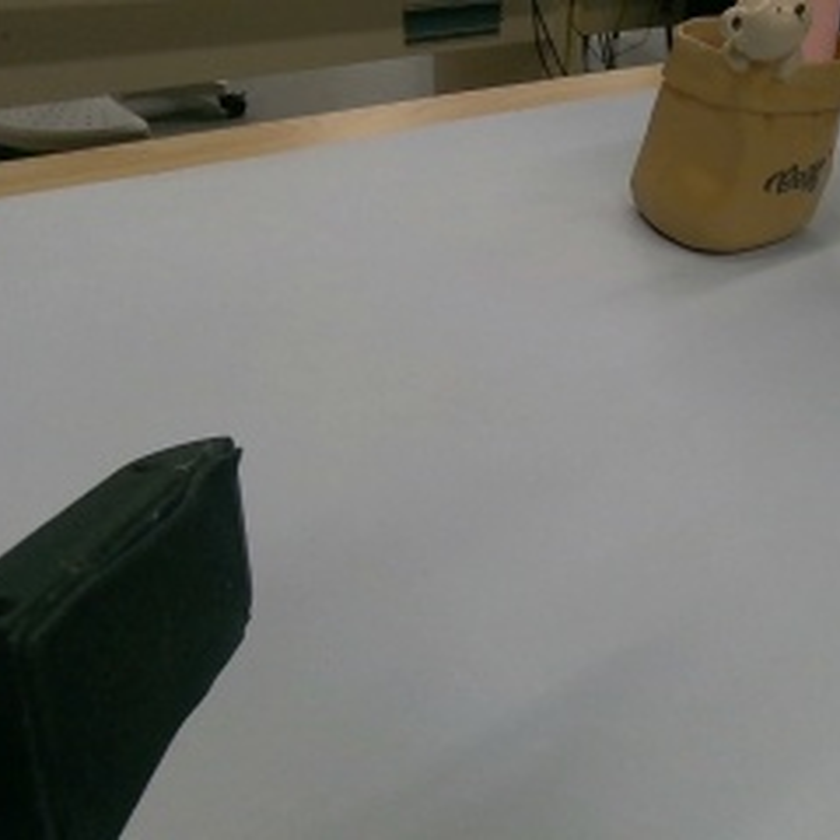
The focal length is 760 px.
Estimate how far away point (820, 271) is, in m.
0.321
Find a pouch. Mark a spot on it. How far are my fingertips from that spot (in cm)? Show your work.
Where the fingertips would meet: pixel (590, 470), depth ~ 11.4 cm
Pouch: pixel (740, 145), depth ~ 29.4 cm
Forward = object depth - fingertip depth = 29.4 - 11.4 = 18.0 cm
Right of the fingertips ~ 7.3 cm
Down from the fingertips ~ -11.4 cm
Distance = sqrt(forward**2 + right**2 + down**2) = sqrt(18.0**2 + 7.3**2 + (-11.4)**2) = 22.5 cm
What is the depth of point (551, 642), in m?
0.178
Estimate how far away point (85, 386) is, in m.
0.237
